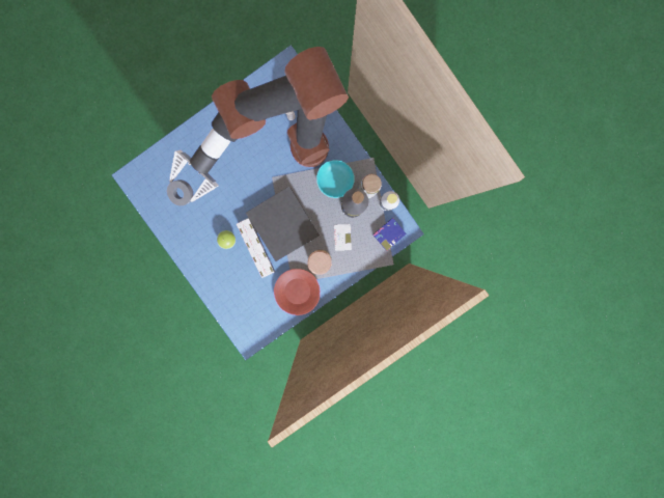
**Question:** hey which is further back, the bottle located at x=356, y=199 or the surface at x=596, y=221
**Answer:** surface at x=596, y=221

**Question:** hey which is further back, the box located at x=389, y=233 or the surface at x=441, y=339
**Answer:** surface at x=441, y=339

**Question:** hey which is further back, the surface at x=469, y=410 or the card located at x=342, y=237
**Answer:** surface at x=469, y=410

**Question:** hey which is further back, the surface at x=329, y=87 or the surface at x=188, y=198
**Answer:** surface at x=188, y=198

**Question:** hey which is further back, the surface at x=61, y=49 or the surface at x=309, y=156
**Answer:** surface at x=61, y=49

**Question:** Determine the distance from the bottle located at x=356, y=199 to the box located at x=389, y=233. In centimetres, please. Digits only.
**Answer:** 31

**Question:** How far off is the card located at x=342, y=237 from the surface at x=309, y=156 (centimetres)? Digits only.
**Answer:** 30

